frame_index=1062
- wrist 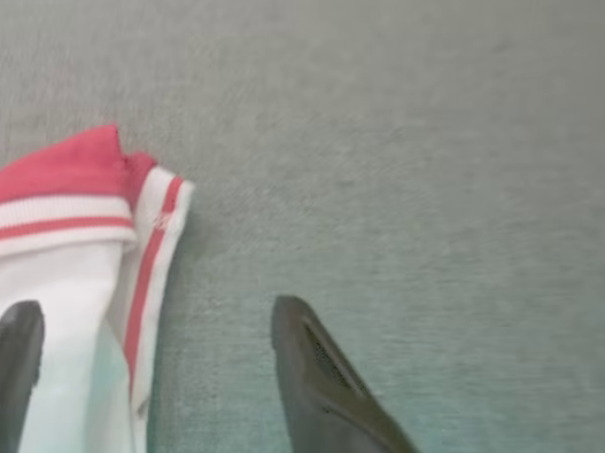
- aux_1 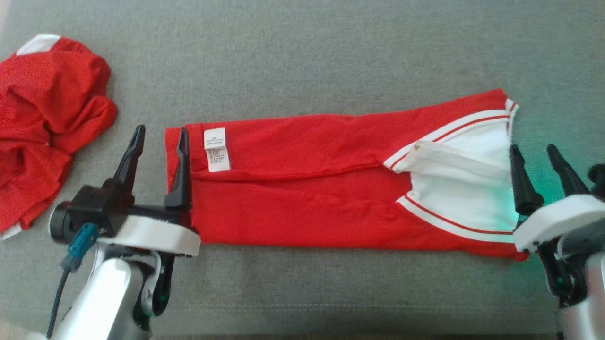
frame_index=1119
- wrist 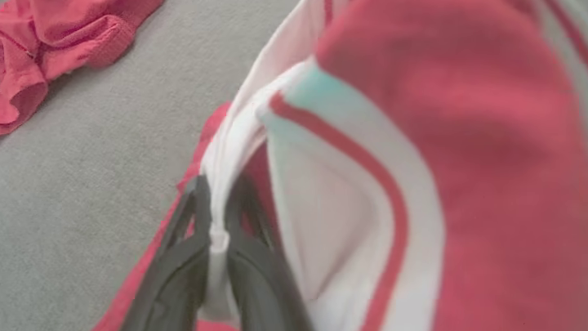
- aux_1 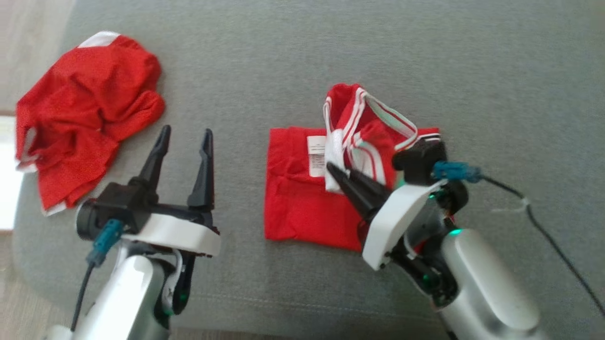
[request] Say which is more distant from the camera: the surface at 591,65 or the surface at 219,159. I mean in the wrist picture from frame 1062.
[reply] the surface at 591,65
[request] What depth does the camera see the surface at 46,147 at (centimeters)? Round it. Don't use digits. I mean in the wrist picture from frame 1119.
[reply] thirty centimetres
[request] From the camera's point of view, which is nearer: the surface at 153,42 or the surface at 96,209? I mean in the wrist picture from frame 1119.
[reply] the surface at 96,209
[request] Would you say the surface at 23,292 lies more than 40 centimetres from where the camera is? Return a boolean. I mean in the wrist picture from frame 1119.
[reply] false
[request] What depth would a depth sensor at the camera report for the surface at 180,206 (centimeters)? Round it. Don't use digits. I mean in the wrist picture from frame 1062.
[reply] sixteen centimetres
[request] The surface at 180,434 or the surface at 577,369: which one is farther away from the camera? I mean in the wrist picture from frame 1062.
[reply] the surface at 577,369
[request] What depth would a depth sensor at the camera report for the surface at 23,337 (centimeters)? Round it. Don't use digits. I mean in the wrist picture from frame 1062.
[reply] nine centimetres
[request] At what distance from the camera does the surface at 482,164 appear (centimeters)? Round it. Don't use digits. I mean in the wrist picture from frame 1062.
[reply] twenty centimetres
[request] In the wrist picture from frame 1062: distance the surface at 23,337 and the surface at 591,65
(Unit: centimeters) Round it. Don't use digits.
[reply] twenty-two centimetres
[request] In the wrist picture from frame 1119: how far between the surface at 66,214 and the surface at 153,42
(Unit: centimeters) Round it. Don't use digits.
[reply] seventeen centimetres
